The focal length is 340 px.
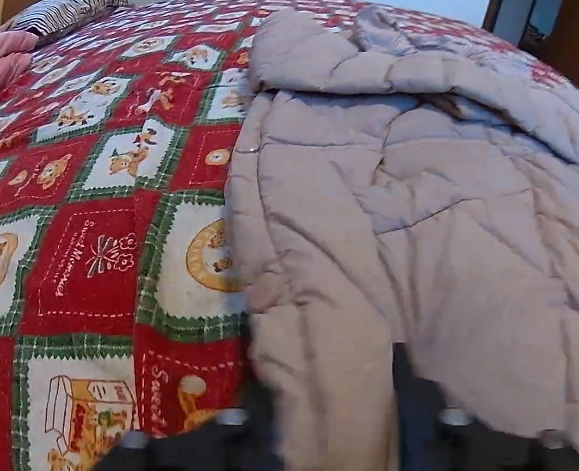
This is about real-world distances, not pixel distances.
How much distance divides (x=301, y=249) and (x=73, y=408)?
4.50 inches

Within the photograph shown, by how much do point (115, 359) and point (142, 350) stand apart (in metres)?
0.015

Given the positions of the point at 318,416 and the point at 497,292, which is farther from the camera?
the point at 497,292

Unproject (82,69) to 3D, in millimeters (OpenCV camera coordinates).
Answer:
(-333, -263, 408)

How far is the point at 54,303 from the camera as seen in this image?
0.133 metres

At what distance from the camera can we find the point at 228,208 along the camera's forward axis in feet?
0.495

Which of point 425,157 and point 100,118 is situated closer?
point 425,157

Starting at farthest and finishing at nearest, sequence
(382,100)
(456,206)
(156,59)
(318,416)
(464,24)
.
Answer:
(464,24) > (156,59) > (382,100) > (456,206) > (318,416)

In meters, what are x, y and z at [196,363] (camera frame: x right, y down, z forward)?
(-0.037, 0.048, 0.120)

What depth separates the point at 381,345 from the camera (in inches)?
3.93

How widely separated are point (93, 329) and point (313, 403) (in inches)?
4.03

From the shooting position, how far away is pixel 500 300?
11.6 cm

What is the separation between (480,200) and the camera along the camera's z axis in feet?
0.525

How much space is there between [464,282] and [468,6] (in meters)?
2.402

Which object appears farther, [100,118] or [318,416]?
[100,118]

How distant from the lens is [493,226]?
14.6cm

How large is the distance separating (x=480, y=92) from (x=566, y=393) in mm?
212

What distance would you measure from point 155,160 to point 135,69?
25.2 centimetres

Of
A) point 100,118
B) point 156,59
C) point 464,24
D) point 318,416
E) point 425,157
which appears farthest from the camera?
point 464,24

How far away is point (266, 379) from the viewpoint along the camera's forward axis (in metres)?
0.094

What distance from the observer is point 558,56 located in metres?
1.701

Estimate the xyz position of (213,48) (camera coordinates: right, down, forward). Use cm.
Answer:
(-11.6, -26.6, 41.8)

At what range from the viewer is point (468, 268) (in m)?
0.126
